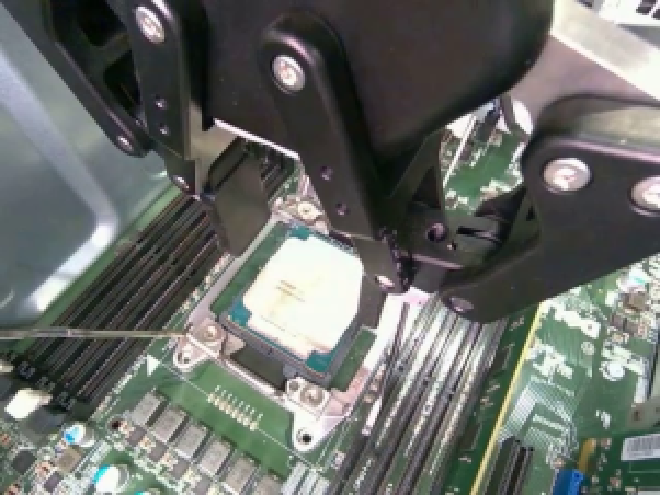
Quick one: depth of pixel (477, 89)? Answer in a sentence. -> The distance from the camera to pixel (477, 89) is 6.0 centimetres.
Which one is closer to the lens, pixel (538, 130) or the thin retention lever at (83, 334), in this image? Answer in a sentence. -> In this photo, of pixel (538, 130) and the thin retention lever at (83, 334), the one closer to the camera is pixel (538, 130).
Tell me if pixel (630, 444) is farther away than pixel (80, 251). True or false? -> false
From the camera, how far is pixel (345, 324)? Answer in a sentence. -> Relative to the camera, pixel (345, 324) sits at a depth of 16.2 centimetres.
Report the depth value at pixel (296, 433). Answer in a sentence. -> Pixel (296, 433) has a depth from the camera of 14.8 centimetres.
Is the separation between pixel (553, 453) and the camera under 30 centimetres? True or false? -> true
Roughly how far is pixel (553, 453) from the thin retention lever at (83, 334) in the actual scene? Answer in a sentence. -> The 3D distance between pixel (553, 453) and the thin retention lever at (83, 334) comes to 18.4 centimetres.
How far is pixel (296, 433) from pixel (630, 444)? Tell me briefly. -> Straight-line distance, pixel (296, 433) to pixel (630, 444): 10.6 centimetres.
